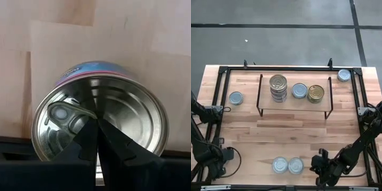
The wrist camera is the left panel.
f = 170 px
distance, fingertips to the blue-labelled pull-tab tin located at (135, 122):
2 cm
